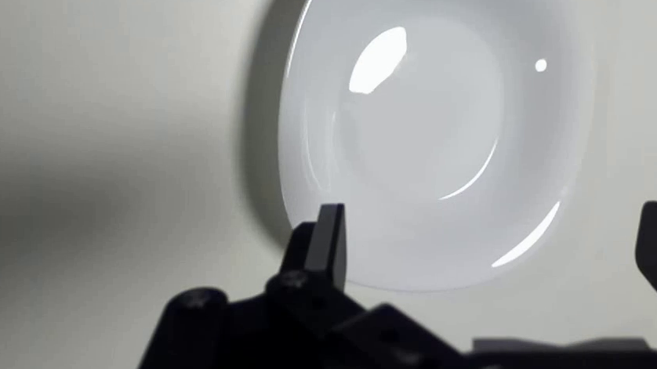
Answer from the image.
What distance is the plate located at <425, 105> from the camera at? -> Roughly 336 millimetres.
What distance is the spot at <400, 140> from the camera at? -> Roughly 338 millimetres.
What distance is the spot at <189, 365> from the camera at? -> Roughly 93 millimetres.
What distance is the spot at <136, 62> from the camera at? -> Roughly 284 millimetres.
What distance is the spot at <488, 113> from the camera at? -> Roughly 352 millimetres.
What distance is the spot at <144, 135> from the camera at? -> Roughly 294 millimetres.
